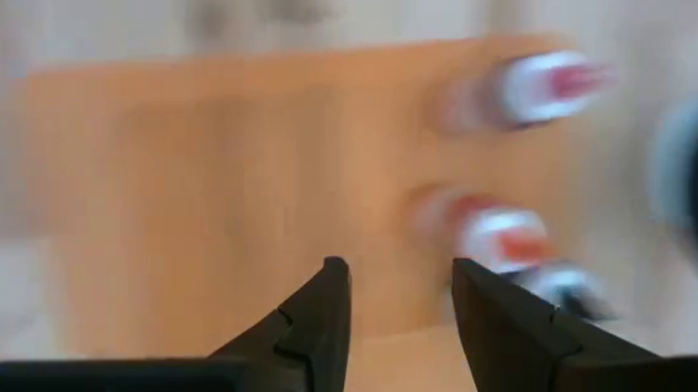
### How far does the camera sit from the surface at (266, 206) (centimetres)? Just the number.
25.2

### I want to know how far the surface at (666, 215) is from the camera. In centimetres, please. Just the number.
27.9

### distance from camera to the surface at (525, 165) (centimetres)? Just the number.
27.0

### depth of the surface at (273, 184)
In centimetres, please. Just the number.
25.1

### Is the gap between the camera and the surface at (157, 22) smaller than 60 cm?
Yes

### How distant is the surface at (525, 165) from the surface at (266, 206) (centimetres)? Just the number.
17.6

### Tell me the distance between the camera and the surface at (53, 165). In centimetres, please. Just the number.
23.5

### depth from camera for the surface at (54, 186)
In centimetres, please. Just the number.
23.6

